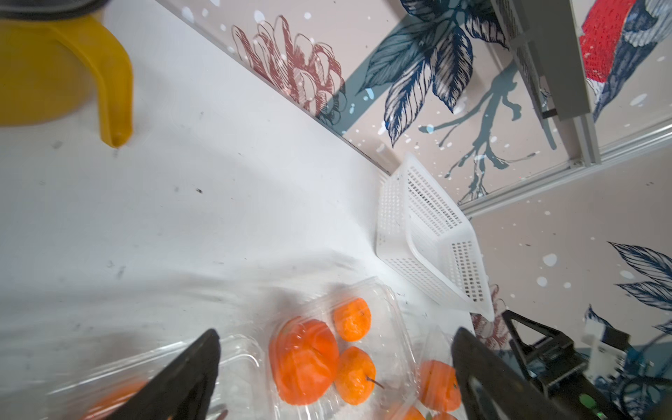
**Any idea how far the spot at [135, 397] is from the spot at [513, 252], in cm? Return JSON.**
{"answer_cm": 90.8}

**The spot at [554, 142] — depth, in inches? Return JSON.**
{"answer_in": 25.3}

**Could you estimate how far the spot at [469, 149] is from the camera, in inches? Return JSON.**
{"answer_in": 26.5}

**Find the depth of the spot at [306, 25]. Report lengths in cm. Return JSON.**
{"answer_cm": 42.2}

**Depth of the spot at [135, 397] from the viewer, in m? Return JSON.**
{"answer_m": 0.062}

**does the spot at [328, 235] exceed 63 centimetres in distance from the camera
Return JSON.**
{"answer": false}

